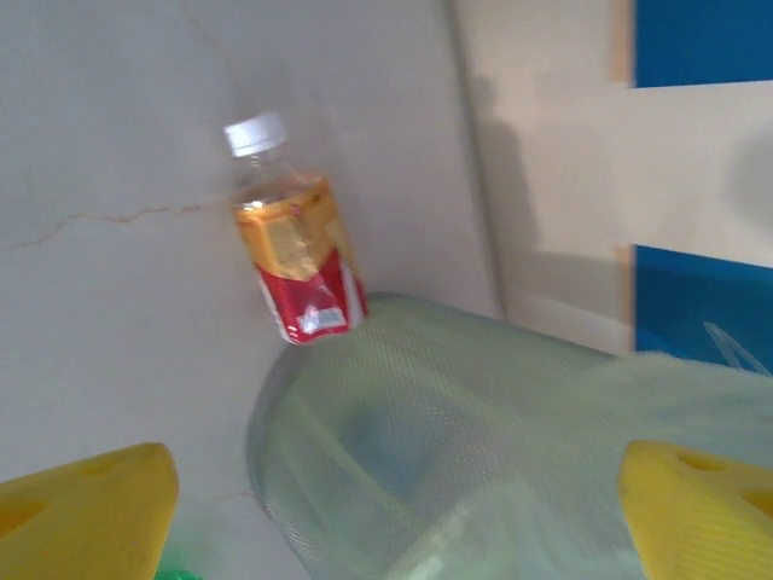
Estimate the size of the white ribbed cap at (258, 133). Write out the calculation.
Physical size ≈ 3.0 cm
Opposite edges: (230, 144), (283, 125)
Apparent size = √((283 − 230)² + (144 − 125)²) = 56 px
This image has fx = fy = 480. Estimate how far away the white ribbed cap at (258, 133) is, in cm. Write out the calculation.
Distance = focal length × physical size ÷ apparent size = 480 × 3.0 ÷ 56 = 25.7 cm
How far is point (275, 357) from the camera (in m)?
0.34
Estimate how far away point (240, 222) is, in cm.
26.3
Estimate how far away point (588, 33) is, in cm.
31.5
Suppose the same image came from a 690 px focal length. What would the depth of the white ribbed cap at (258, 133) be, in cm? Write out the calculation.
Distance = focal length × physical size ÷ apparent size = 690 × 3.0 ÷ 56 = 37.0 cm
